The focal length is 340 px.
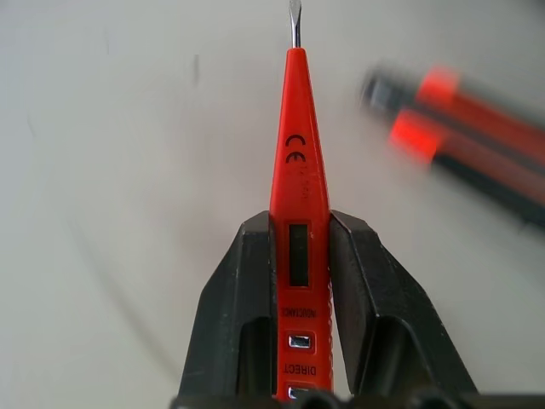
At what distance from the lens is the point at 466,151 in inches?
4.48

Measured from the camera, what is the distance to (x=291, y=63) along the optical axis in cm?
9.6

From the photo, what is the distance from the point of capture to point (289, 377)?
90mm

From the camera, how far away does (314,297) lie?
3.51 inches

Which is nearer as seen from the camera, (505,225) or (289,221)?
(289,221)

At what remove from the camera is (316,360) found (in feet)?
0.293

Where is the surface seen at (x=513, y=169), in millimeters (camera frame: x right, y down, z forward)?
(78, -12, 108)

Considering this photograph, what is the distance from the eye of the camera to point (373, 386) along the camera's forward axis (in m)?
0.066

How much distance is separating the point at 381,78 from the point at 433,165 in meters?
0.038

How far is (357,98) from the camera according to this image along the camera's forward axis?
0.426 ft

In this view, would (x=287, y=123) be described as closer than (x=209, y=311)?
No

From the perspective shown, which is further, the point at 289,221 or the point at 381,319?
the point at 289,221

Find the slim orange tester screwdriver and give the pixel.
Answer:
[298, 196]

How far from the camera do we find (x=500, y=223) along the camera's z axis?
0.377ft

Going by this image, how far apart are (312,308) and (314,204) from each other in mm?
28

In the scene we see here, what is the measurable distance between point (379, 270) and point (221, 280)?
3.3 centimetres

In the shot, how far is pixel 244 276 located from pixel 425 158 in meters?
0.087

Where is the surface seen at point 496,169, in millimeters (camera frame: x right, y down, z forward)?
(74, -12, 111)
